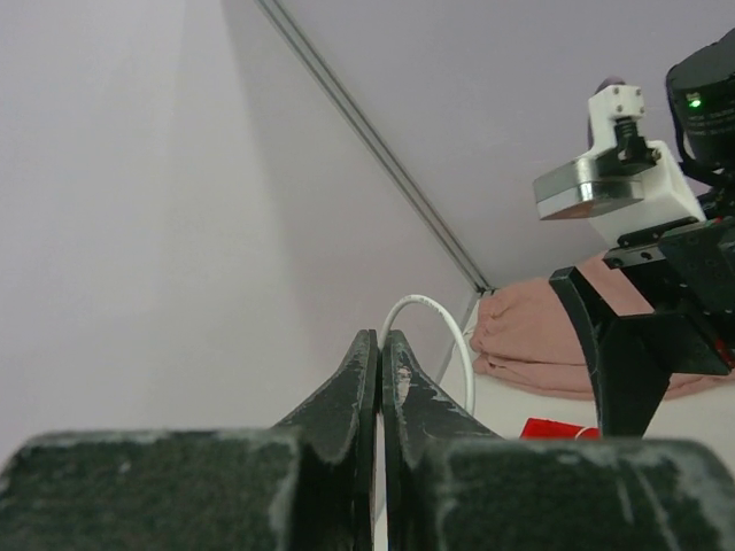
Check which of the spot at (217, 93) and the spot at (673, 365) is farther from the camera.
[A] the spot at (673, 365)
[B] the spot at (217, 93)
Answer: [B] the spot at (217, 93)
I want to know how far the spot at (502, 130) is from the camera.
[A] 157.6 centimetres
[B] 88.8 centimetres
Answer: [B] 88.8 centimetres
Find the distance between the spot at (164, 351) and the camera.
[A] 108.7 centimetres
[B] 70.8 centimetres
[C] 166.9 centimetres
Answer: [B] 70.8 centimetres
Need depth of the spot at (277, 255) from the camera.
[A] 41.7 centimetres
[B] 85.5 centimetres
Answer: [B] 85.5 centimetres
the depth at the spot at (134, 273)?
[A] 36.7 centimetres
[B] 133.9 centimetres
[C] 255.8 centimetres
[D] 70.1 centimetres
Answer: [D] 70.1 centimetres
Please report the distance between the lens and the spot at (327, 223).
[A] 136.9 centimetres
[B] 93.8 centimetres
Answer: [B] 93.8 centimetres
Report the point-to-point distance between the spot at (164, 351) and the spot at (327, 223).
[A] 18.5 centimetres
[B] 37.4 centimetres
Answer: [B] 37.4 centimetres
